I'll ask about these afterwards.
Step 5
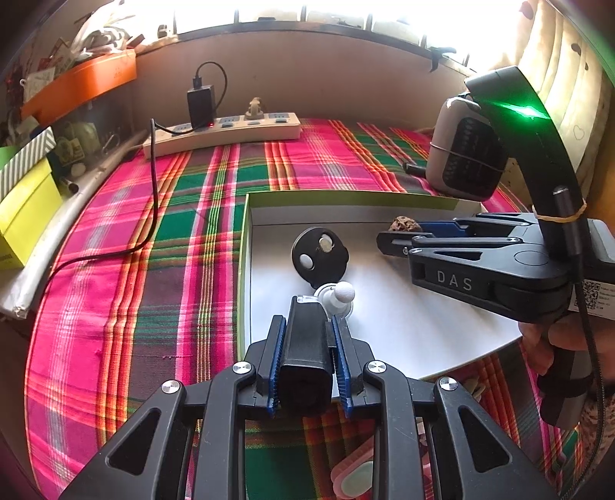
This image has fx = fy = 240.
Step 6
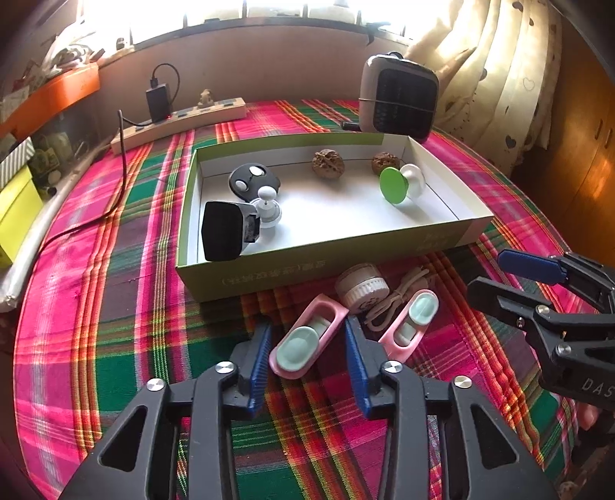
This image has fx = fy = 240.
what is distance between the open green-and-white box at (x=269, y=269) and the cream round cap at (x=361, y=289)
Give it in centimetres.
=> roughly 4.9 cm
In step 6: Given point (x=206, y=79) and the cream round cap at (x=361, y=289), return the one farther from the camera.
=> point (x=206, y=79)
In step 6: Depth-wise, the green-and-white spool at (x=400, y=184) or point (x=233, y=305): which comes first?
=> point (x=233, y=305)
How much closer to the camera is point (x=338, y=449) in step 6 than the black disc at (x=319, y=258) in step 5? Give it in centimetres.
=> 6.5 cm
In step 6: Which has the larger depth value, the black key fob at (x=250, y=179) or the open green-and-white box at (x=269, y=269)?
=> the black key fob
